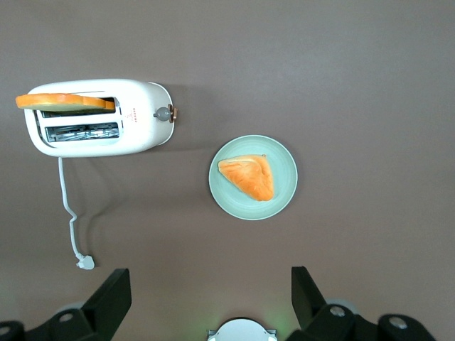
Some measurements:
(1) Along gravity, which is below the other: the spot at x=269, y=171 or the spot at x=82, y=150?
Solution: The spot at x=269, y=171
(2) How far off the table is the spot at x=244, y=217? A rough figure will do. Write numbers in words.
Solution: Sixteen millimetres
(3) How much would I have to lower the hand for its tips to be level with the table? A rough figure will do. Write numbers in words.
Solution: Four hundred eighty-seven millimetres
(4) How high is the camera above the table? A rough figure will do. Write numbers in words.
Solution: Six hundred twenty-five millimetres
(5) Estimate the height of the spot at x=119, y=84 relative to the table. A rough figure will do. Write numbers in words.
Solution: One hundred sixty-three millimetres
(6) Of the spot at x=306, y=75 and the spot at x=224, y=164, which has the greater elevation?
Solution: The spot at x=224, y=164
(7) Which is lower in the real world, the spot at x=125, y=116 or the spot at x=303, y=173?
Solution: The spot at x=303, y=173
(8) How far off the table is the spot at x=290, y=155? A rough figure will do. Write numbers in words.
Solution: Eighteen millimetres
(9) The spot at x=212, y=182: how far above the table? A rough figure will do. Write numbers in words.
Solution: Sixteen millimetres
